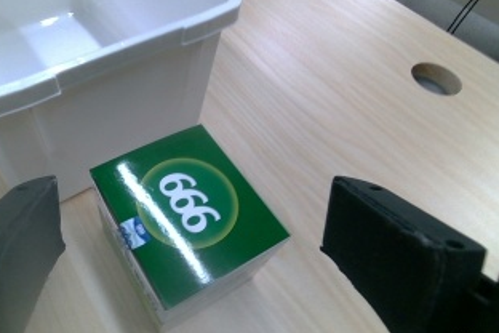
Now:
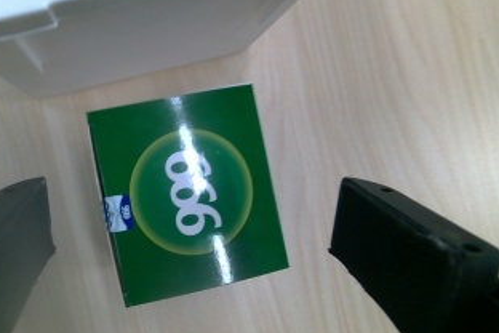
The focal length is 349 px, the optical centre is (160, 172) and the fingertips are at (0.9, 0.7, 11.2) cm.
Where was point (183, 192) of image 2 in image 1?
[180, 202]
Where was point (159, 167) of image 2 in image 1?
[155, 189]
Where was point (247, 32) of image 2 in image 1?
[188, 108]
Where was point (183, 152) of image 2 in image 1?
[170, 175]
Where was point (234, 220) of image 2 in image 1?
[228, 213]
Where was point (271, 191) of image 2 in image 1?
[249, 187]
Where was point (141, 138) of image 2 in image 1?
[135, 174]
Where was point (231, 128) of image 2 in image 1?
[200, 152]
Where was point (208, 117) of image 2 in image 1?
[180, 149]
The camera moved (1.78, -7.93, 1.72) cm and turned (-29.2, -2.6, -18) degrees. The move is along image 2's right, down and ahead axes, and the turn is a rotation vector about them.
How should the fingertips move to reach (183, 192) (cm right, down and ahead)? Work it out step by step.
Match in image 1: (180, 202)
Lens distortion: small
Corrected for the turn = (180, 202) rotated by (29.2, 2.6, 18) degrees = (217, 26)
Disparity in y = 26 - 192 = -166 px
Pixels from centre = 26 - 172 = -146 px
Depth = (focal length × move down - pixels from centre × move ahead) / disparity = (349 × (-7.93) - (-146) × 1.72) / (-166) = (-2767.57 - (-251.12)) / (-166) = -2516.45 / (-166) = 15.2 cm
Right of the camera = (x - centre x) × depth / focal length = (183 - 160) × 15.2 / 349 = 1.0 cm
Down from the camera = (y - centre y) × depth / focal length = (192 - 172) × 15.2 / 349 = 0.9 cm
Offset = (right, down, depth) - fingertips = (1.0, 0.9, 15.2) - (0.9, 0.7, 11.2) = (0.1, 0.2, 4.0) cm
Between the fingers? no
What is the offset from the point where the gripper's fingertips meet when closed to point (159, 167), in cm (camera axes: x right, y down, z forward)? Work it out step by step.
Match in image 1: (155, 189)
Lens distortion: small
Corrected for the turn = (155, 189) rotated by (29.2, 2.6, 18) degrees = (196, 2)
Disparity in y = 2 - 167 = -165 px
Pixels from centre = 2 - 172 = -170 px
Depth = (focal length × move down - pixels from centre × move ahead) / disparity = (349 × (-7.93) - (-170) × 1.72) / (-165) = (-2767.57 - (-292.4)) / (-165) = -2475.17 / (-165) = 15.0 cm
Right of the camera = (x - centre x) × depth / focal length = (159 - 160) × 15.0 / 349 = 0.0 cm
Down from the camera = (y - centre y) × depth / focal length = (167 - 172) × 15.0 / 349 = -0.2 cm
Offset = (right, down, depth) - fingertips = (0.0, -0.2, 15.0) - (0.9, 0.7, 11.2) = (-0.9, -0.9, 3.8) cm
Between the fingers? no
